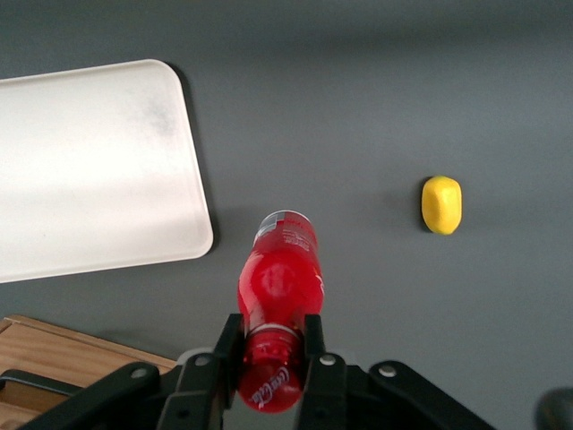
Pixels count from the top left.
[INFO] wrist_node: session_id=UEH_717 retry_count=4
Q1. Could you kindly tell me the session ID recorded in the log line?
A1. The session ID is UEH_717.

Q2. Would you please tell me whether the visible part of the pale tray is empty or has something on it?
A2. It is empty.

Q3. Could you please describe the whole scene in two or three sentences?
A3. A red bottle is between the black fingers of a gripper, above a plain grey surface. A pale tray with rounded corners is partly visible on the left, and a small yellow object lies on the right. Part of a brown item with a dark handle shows at the lower left.

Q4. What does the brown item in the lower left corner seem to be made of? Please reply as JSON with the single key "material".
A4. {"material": "wood"}

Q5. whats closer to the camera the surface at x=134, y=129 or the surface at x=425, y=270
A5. surface at x=134, y=129

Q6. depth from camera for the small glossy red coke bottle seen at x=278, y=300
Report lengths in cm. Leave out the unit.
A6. 16.3

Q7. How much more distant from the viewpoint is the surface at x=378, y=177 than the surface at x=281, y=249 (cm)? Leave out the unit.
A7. 27.5

